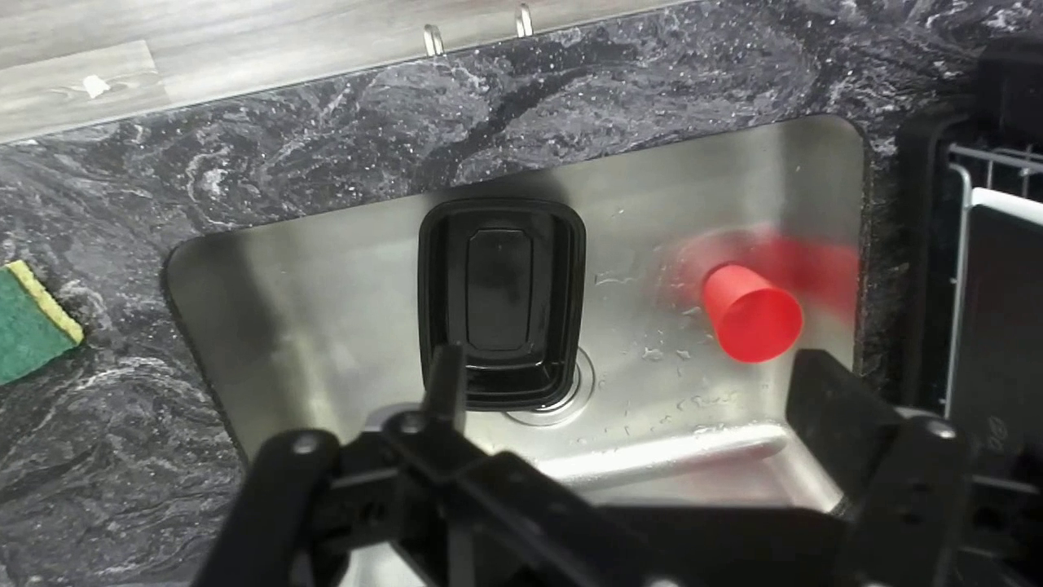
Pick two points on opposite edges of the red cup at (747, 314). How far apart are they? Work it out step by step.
True span ≈ 7.3 cm
Edges: (726, 352), (767, 280)
Span in pixels = √((767 − 726)² + (352 − 280)²) = 83 px
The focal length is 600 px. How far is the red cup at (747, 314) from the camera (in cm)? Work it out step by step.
Distance from the camera = focal length × true span ÷ span in pixels = 600 × 7.3 ÷ 83 = 52.8 cm
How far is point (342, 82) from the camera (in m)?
0.396
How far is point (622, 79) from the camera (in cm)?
39.3
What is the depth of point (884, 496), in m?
0.090
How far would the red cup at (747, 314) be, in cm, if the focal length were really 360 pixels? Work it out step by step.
Distance from the camera = focal length × true span ÷ span in pixels = 360 × 7.3 ÷ 83 = 31.7 cm
